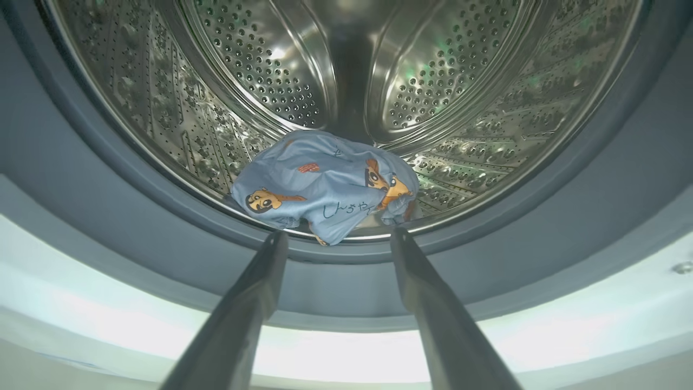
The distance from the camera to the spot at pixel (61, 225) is 12.8 centimetres.
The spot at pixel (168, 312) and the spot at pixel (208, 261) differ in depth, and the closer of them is the spot at pixel (168, 312).
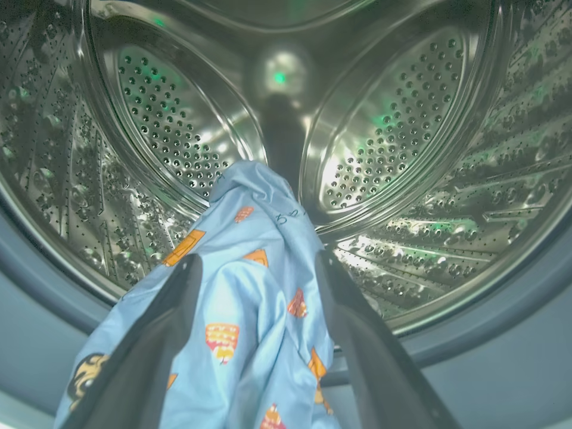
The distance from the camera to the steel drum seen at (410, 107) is 37.7 centimetres.
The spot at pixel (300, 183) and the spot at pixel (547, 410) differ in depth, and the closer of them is the spot at pixel (547, 410).
